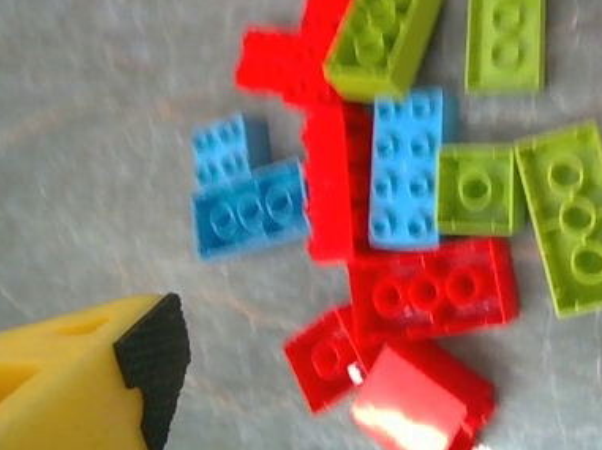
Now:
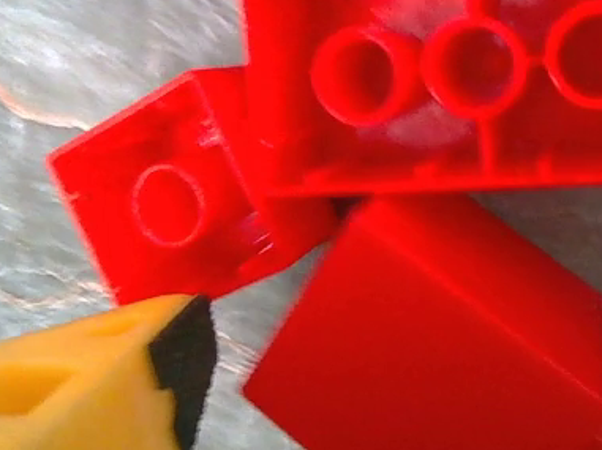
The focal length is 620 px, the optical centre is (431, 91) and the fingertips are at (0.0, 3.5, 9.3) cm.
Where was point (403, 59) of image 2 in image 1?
[402, 291]
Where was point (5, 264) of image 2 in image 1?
[242, 393]
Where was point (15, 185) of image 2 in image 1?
[249, 355]
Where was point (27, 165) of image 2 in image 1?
[255, 345]
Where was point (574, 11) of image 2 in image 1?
[450, 273]
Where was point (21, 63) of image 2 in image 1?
[256, 299]
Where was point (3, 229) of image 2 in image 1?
[243, 376]
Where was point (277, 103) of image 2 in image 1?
[360, 308]
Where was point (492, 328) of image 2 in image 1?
[429, 382]
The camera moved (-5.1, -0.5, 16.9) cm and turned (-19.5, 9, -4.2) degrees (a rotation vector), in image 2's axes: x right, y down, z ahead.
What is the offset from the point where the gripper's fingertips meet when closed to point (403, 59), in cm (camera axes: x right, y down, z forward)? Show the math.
In image 1: (402, 291)
Lens distortion: small
With the camera's turn undone = (402, 291) rotated by (19.5, -9, 4.2) degrees = (299, 69)
Disparity in x = 299 − 403 = -104 px
Pixels from centre = 299 − 431 = -132 px
Depth = (focal length × move right − pixels from centre × move ahead) ÷ disparity = (620 × (-5.1) − (-132) × 16.9) ÷ (-104) = (-3162 − (-2230.8)) ÷ (-104) = -931.2 ÷ (-104) = 9.0 cm
Right of the camera = (x − centre x) × depth ÷ focal length = (403 − 431) × 9.0 ÷ 620 = -0.4 cm
Down from the camera = (y − centre y) × depth ÷ focal length = (59 − 91) × 9.0 ÷ 620 = -0.5 cm
Offset = (right, down, depth) − fingertips = (-0.4, -0.5, 9.0) − (0.0, 3.5, 9.3) = (-0.4, -4.0, -0.3) cm
Would the fingertips close on that exact spot? no
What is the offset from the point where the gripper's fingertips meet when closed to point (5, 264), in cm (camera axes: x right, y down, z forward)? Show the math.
In image 1: (242, 393)
Lens distortion: small
With the camera's turn undone = (242, 393) rotated by (19.5, -9, 4.2) degrees = (139, 154)
Disparity in x = 139 − 5 = 134 px
Pixels from centre = 139 − 431 = -292 px
Depth = (focal length × move right − pixels from centre × move ahead) ÷ disparity = (620 × (-5.1) − (-292) × 16.9) ÷ 134 = (-3162 − (-4934.8)) ÷ 134 = 1772.8 ÷ 134 = 13.2 cm
Right of the camera = (x − centre x) × depth ÷ focal length = (5 − 431) × 13.2 ÷ 620 = -9.1 cm
Down from the camera = (y − centre y) × depth ÷ focal length = (264 − 91) × 13.2 ÷ 620 = 3.7 cm
Offset = (right, down, depth) − fingertips = (-9.1, 3.7, 13.2) − (0.0, 3.5, 9.3) = (-9.1, 0.2, 3.9) cm
Would the fingertips close on that exact spot? no
